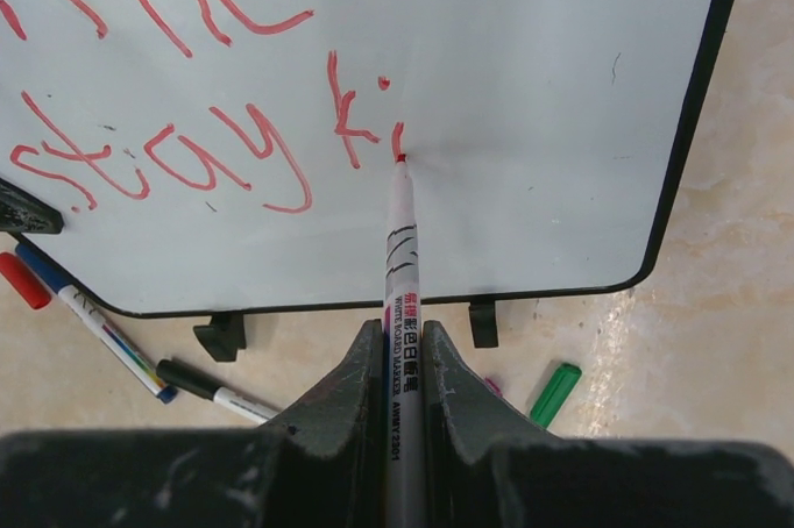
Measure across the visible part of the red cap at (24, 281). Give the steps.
Real size ≈ 4.4 cm
Opposite edges: (0, 254), (45, 305)
Apparent size = √((45 − 0)² + (305 − 254)²) = 68 px
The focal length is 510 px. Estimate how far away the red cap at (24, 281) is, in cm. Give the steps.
Depth = focal length × real size / apparent size = 510 × 4.4 / 68 = 33.0 cm
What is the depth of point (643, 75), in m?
0.149
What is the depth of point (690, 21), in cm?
13.4
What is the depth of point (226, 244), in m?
0.232
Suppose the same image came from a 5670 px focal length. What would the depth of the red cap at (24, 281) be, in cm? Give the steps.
Depth = focal length × real size / apparent size = 5670 × 4.4 / 68 = 366.9 cm
